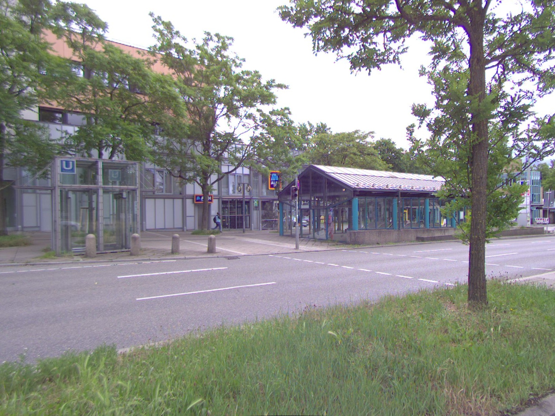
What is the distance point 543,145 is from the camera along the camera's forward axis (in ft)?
13.7

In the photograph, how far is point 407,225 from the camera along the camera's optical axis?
70.8ft

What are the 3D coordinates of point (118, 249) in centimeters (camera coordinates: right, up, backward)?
(-621, -156, -1357)

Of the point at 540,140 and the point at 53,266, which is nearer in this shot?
the point at 540,140

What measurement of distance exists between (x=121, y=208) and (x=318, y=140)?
2127cm

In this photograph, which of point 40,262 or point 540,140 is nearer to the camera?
point 540,140

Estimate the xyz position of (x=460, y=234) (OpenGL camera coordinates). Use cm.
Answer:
(246, -34, -451)

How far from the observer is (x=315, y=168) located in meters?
20.7

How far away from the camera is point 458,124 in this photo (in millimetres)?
4216

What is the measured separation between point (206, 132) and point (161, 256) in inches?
608

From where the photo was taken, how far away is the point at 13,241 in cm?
1551

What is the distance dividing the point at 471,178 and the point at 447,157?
0.81 metres

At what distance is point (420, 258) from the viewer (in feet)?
38.0

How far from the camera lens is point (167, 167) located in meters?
24.4

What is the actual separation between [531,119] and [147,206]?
90.5ft

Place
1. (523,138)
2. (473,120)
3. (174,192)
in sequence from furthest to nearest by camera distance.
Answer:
(174,192), (523,138), (473,120)

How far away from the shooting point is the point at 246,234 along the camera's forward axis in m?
22.9

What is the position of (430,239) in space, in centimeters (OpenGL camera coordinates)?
(951, -188, -2080)

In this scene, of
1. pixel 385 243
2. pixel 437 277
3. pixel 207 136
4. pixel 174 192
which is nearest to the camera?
pixel 437 277

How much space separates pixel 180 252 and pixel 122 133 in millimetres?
6410

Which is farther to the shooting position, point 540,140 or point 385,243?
point 385,243

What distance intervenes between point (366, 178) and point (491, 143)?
1649 centimetres

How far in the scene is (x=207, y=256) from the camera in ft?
43.5
